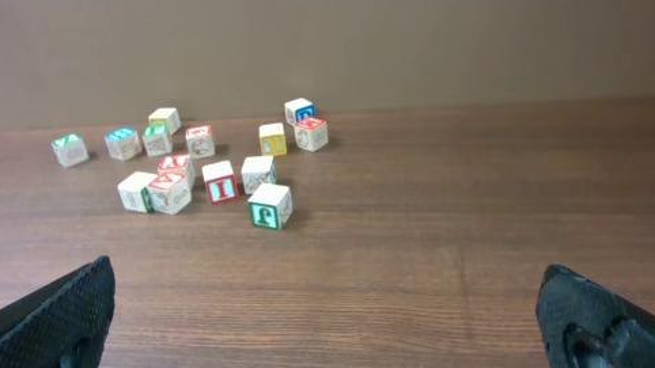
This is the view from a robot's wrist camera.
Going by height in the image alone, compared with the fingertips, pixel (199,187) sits higher.
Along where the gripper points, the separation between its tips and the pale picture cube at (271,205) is 26.0 centimetres.
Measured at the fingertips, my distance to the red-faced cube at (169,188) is 38.1 centimetres.
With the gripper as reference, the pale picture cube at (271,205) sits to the left.
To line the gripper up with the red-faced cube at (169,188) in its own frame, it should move 15.9 centimetres to the left and 17.0 centimetres down.
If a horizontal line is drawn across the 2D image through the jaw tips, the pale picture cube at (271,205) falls above it.
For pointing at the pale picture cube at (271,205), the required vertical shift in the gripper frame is down.
